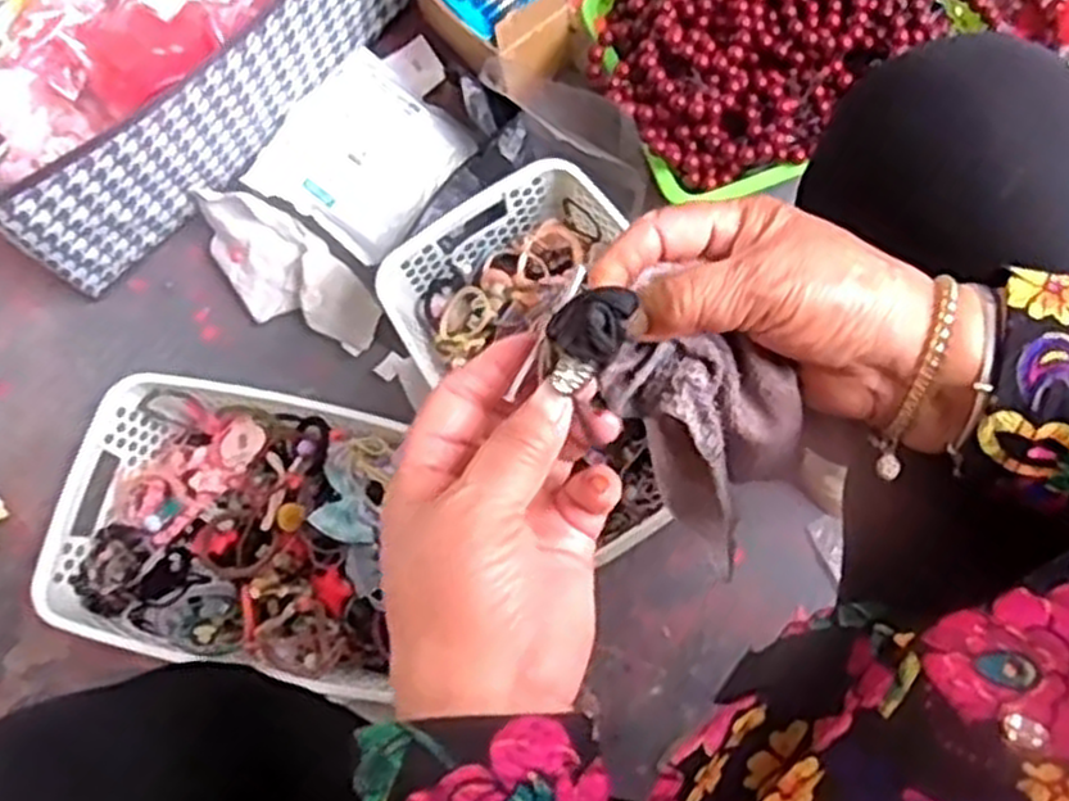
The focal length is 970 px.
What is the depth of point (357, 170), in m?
0.85
